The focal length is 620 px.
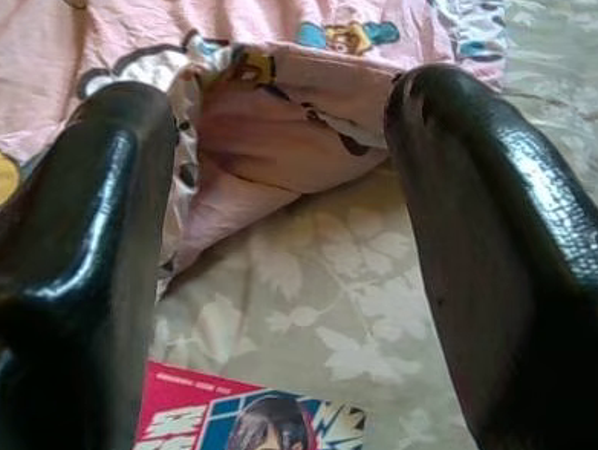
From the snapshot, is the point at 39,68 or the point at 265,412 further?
the point at 39,68

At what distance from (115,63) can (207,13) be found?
0.13m

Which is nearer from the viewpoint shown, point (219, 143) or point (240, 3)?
point (219, 143)

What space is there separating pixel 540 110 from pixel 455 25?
14.4 centimetres

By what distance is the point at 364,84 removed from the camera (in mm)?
478

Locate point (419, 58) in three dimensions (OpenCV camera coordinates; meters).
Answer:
(0.128, -0.178, 0.644)

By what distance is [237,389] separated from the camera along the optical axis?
402mm

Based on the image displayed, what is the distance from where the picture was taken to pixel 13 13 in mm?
607

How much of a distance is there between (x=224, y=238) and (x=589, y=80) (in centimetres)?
45.5

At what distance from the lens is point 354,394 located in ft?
1.38

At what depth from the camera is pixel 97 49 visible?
575 mm

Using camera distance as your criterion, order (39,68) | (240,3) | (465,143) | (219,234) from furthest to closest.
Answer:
(240,3), (39,68), (219,234), (465,143)

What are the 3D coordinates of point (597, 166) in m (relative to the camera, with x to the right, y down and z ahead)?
(0.282, -0.057, 0.586)

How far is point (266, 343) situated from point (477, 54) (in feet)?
1.35

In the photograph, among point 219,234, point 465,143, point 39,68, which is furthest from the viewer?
point 39,68

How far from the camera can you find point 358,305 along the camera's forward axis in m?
0.46

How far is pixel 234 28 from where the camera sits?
24.80 inches

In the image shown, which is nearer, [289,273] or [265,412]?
[265,412]

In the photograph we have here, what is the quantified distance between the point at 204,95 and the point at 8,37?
0.27m

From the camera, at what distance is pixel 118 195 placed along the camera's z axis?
0.07 m

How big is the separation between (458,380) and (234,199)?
1.296 ft

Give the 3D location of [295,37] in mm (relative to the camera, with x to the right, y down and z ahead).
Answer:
(-5, -197, 627)

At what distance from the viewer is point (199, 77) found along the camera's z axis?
0.43 meters
